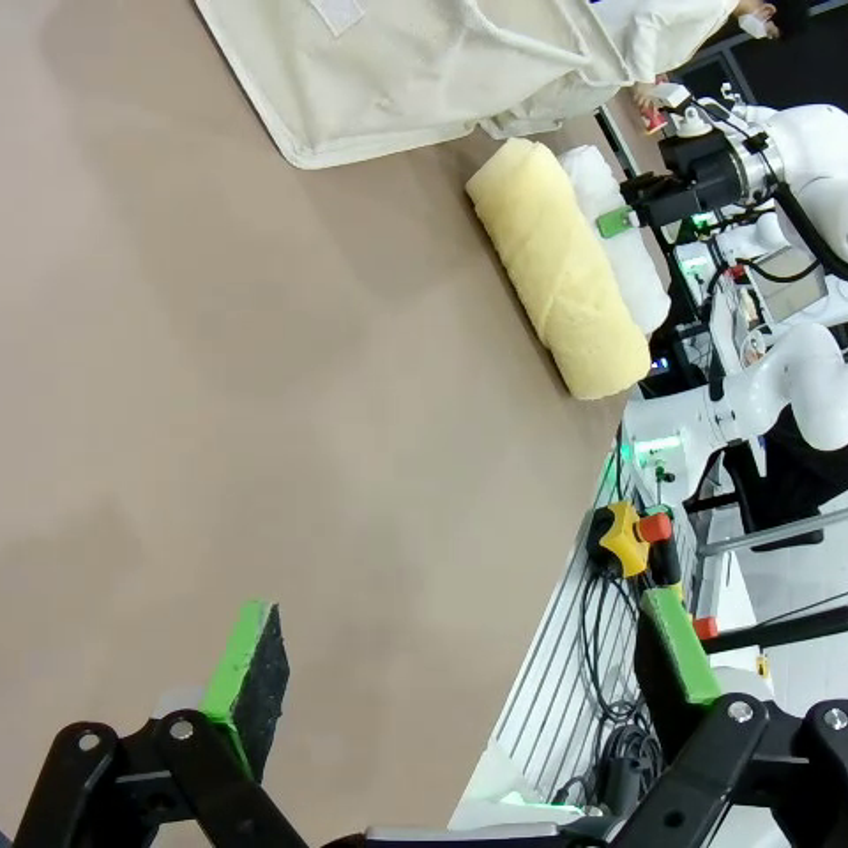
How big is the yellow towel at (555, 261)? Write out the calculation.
Physical span ≈ 21.7 cm
Edges: (499, 151), (621, 390)
Span in pixels = √((621 - 499)² + (390 - 151)²) = 268 px
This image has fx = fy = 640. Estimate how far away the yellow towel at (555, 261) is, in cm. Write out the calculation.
Depth = focal length × physical span / span in pixels = 640 × 21.7 / 268 = 51.8 cm
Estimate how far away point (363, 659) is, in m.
0.28
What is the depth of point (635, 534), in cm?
83.7
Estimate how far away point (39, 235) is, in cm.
20.3
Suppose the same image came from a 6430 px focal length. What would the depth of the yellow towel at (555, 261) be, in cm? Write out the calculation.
Depth = focal length × physical span / span in pixels = 6430 × 21.7 / 268 = 520.6 cm
